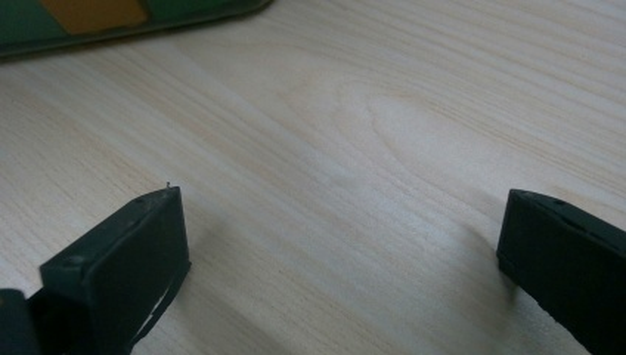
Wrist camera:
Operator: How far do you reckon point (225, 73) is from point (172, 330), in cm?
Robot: The distance is about 9 cm.
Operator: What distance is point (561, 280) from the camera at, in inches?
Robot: 3 in.
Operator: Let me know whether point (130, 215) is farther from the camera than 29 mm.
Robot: yes
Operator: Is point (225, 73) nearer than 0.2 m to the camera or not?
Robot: yes
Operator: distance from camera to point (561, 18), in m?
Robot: Around 0.14 m.
